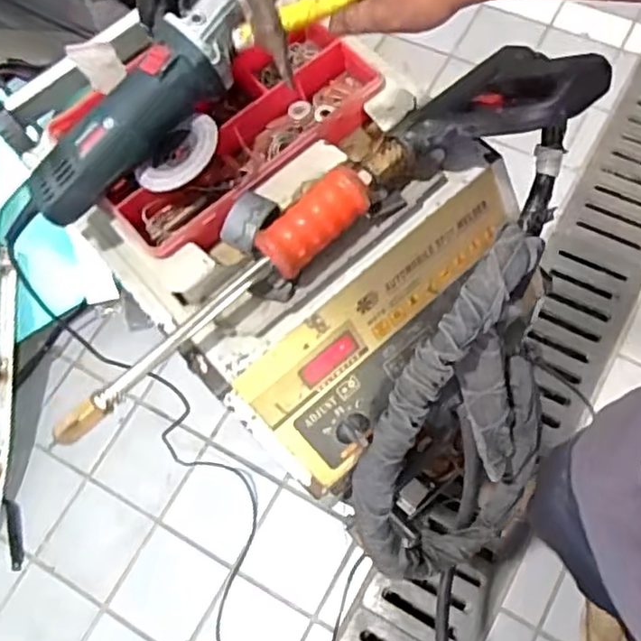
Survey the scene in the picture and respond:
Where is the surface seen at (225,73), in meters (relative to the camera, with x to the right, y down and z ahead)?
(-0.090, -0.237, 0.644)

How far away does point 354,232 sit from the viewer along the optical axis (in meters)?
0.639

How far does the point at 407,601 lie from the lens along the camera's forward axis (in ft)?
4.370

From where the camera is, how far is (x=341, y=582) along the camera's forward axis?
1354 millimetres

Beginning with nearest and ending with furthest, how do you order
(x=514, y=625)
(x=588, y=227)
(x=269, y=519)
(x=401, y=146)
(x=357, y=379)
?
(x=401, y=146) → (x=357, y=379) → (x=514, y=625) → (x=269, y=519) → (x=588, y=227)

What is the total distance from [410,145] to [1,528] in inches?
53.83

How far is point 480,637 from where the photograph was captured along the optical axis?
128.1 cm

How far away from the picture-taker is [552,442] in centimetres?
140.5

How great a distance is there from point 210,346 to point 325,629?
0.950m

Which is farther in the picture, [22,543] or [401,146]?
[22,543]

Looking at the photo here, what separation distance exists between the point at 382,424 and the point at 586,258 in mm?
1047

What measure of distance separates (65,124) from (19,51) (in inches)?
55.19

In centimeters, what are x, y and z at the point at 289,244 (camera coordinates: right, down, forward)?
(-2.7, -7.0, 60.2)

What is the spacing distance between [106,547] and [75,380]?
1.316 ft

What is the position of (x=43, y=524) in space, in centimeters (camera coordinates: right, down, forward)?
(-62.0, 46.1, 149.9)

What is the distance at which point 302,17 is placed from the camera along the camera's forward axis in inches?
20.58

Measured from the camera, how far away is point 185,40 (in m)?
0.614

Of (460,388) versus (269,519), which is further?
(269,519)

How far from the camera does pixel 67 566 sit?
57.73 inches

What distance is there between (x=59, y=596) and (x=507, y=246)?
1.282 meters

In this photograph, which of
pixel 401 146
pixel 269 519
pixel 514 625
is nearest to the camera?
pixel 401 146

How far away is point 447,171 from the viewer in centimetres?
66.3

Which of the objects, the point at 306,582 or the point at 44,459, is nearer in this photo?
the point at 306,582
